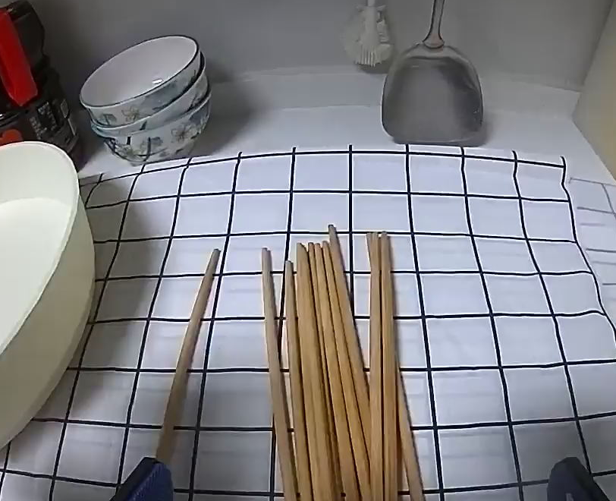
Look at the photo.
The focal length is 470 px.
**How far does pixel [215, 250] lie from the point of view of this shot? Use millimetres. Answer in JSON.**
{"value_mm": 348}

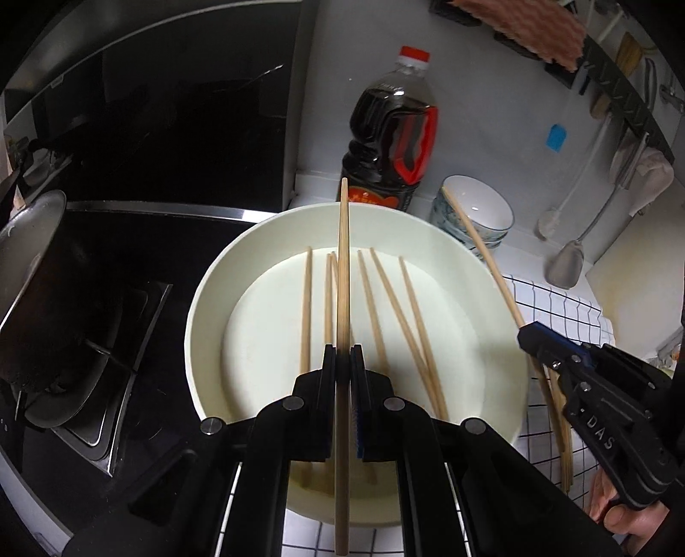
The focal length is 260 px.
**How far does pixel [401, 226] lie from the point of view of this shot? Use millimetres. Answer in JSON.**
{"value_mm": 285}

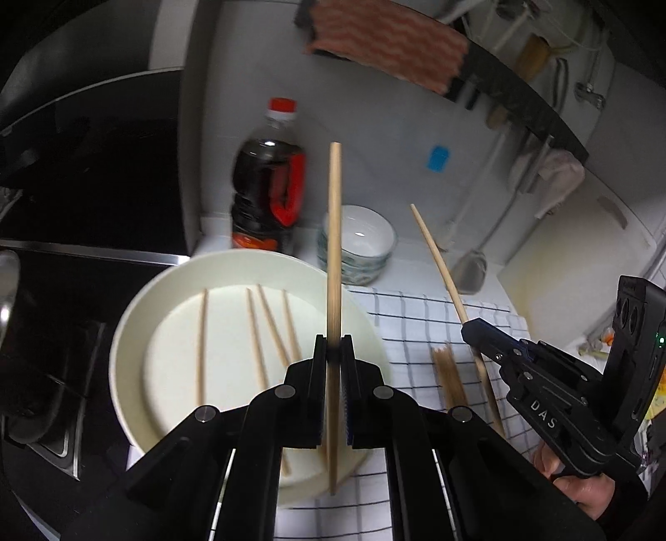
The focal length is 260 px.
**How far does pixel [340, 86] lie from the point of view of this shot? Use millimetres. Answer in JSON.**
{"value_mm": 279}

